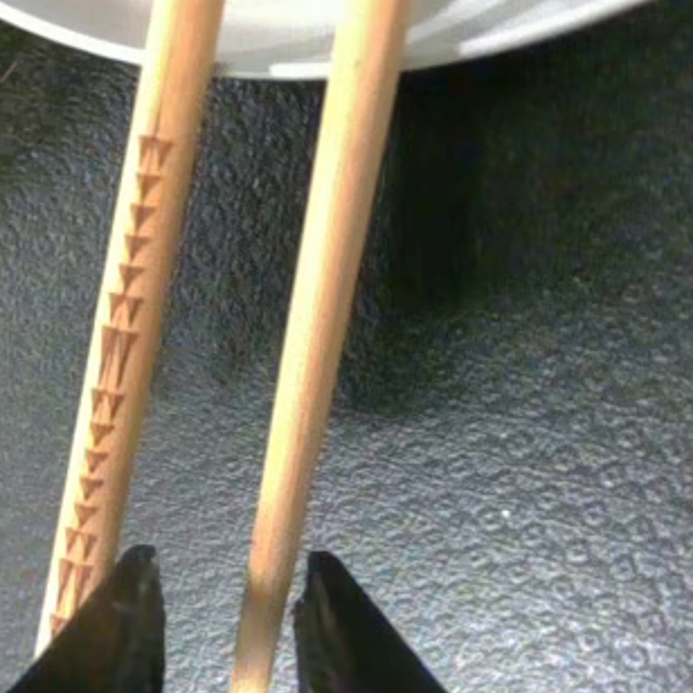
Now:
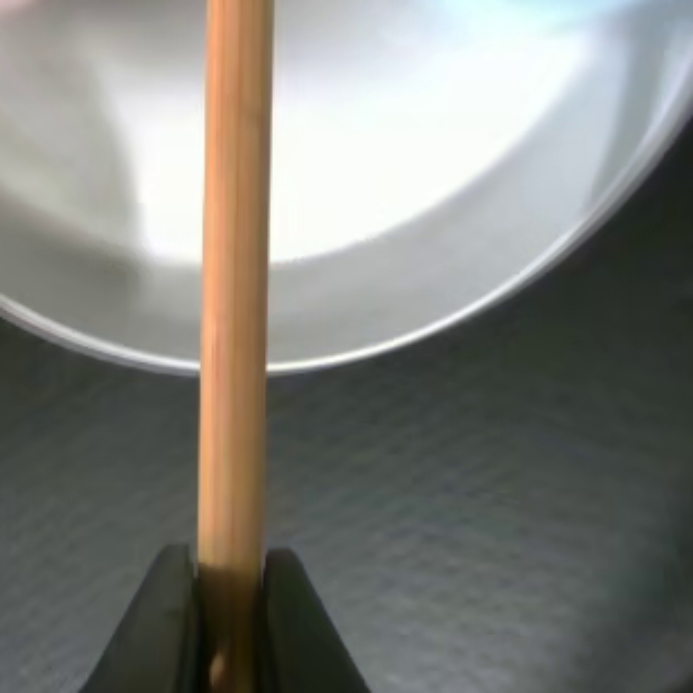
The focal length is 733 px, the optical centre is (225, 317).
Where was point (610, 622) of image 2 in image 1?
out of view
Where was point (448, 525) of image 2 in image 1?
[584, 392]
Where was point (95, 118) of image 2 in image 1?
out of view
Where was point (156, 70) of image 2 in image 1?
out of view
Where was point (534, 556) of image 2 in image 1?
out of view
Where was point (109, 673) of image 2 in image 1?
on the gripper
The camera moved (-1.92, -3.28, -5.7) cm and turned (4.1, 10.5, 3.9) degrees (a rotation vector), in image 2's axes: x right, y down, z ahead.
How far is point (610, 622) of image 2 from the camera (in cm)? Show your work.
In image 1: out of view, so can't triangulate
Estimated depth ≈ 17.1 cm
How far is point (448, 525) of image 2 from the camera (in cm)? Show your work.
In image 1: (584, 392)
Lens distortion: small
Corrected for the turn = (584, 392) rotated by (-4.1, -10.5, -3.9) degrees = (437, 420)
Shift in y = 420 - 525 = -105 px
Pixels from centre = 420 - 317 = 103 px
Depth = (focal length · move down - pixels from centre · move ahead) / shift = (733 · (-3.28) - 103 · (-5.7)) / (-105) = (-2404.24 - (-587.1)) / (-105) = -1817.14 / (-105) = 17.3 cm
